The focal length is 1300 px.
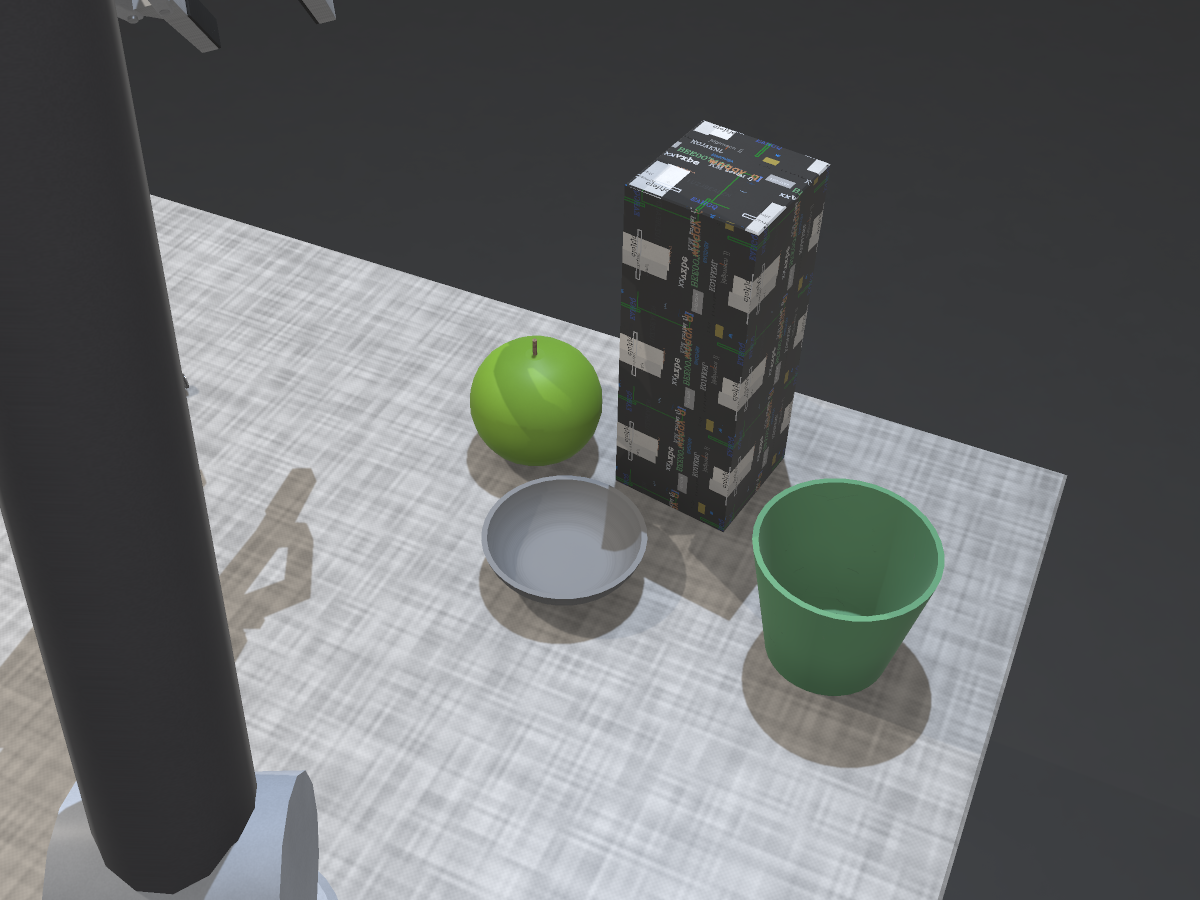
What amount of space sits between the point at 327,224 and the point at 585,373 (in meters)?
1.488

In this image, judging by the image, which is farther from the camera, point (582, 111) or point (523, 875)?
point (582, 111)

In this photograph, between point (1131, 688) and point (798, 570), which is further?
point (1131, 688)

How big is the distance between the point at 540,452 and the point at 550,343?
0.204ft

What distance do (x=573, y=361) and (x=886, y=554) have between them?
202mm

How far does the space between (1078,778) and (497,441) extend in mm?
947

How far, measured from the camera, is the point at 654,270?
2.078ft

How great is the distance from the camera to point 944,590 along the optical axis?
0.695 metres

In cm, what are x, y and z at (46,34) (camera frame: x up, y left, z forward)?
(9.6, 12.7, 29.9)

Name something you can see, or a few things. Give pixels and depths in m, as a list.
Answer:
- box (713, 317): 0.629 m
- cup (843, 573): 0.675 m

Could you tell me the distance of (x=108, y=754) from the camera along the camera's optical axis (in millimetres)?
404

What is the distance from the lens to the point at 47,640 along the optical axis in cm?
38.7

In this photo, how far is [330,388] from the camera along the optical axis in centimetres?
80.5

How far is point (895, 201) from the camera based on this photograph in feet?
7.162

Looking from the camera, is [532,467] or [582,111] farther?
[582,111]

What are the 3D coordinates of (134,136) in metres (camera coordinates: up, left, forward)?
(0.081, 0.120, 0.335)

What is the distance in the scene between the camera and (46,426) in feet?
1.125

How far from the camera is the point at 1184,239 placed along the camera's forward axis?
2115 millimetres
